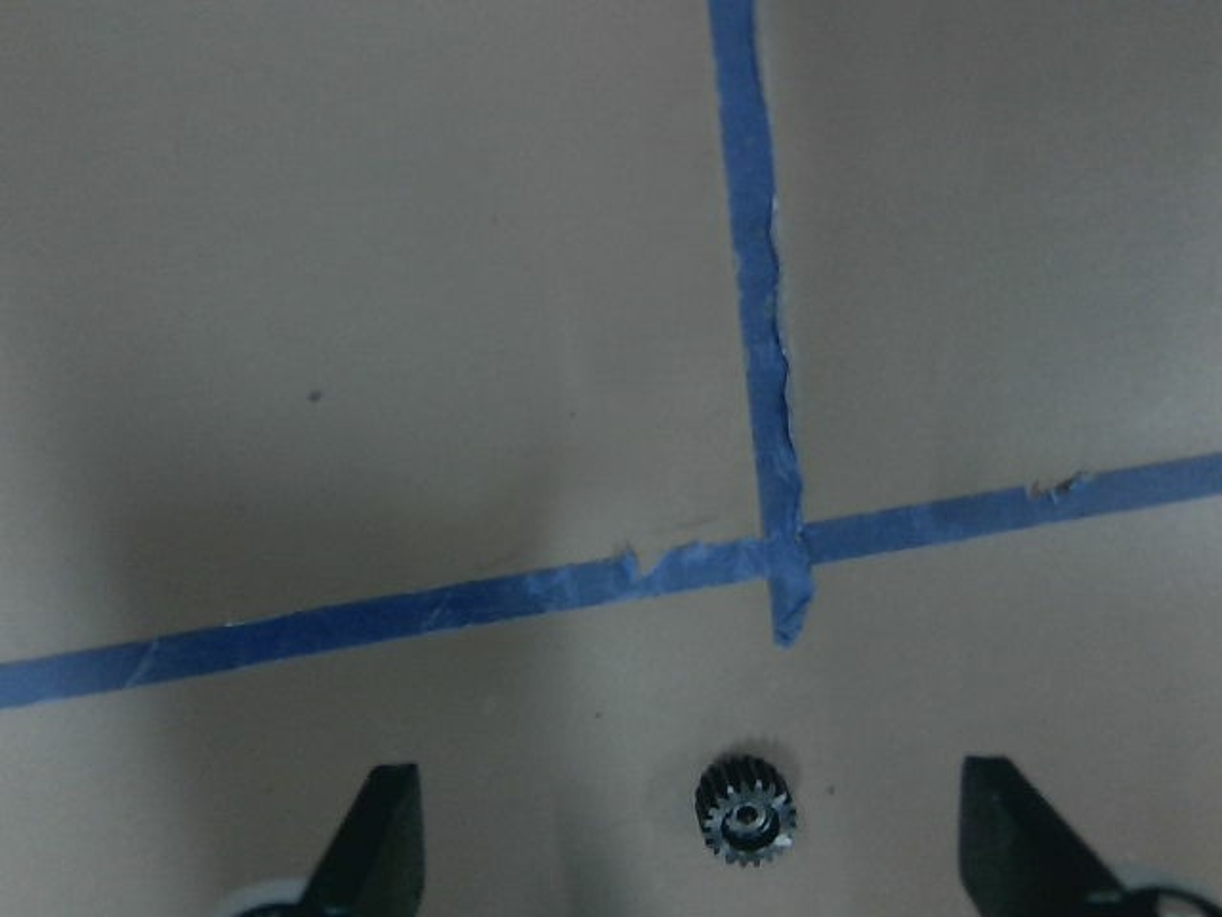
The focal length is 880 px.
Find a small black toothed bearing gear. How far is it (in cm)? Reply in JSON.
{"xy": [745, 807], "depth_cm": 20.0}
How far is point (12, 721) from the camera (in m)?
0.188
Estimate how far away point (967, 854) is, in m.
0.143
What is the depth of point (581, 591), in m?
0.192
